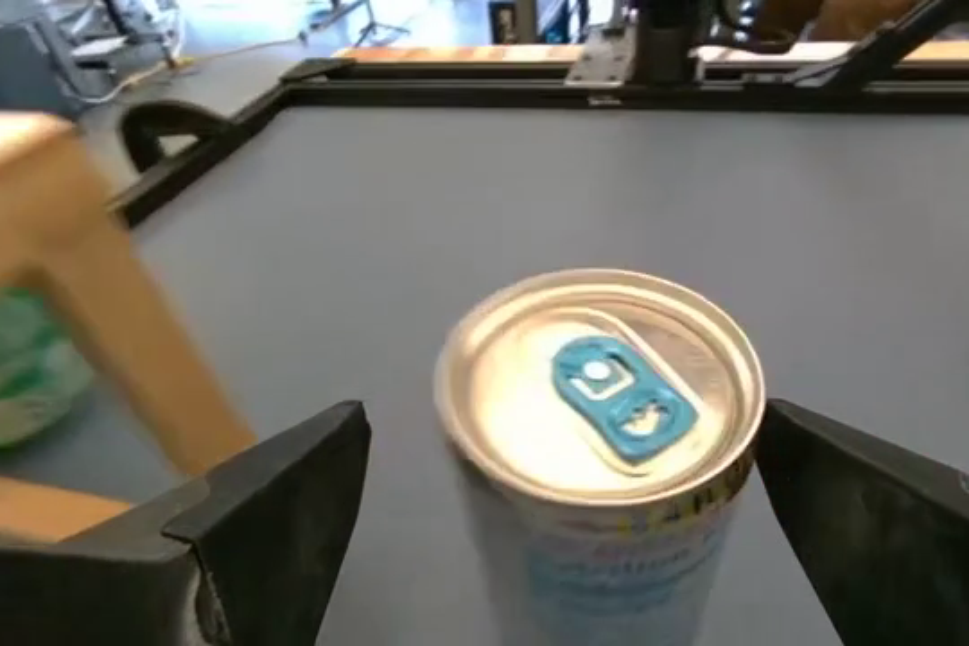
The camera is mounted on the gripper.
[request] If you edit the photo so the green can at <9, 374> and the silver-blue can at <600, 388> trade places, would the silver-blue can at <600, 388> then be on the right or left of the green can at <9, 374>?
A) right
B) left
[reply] B
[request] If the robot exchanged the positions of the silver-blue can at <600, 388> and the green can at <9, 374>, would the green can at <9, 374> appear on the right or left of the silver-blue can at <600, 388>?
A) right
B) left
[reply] A
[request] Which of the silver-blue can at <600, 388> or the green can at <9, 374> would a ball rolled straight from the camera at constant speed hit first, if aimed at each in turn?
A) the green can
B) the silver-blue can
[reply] B
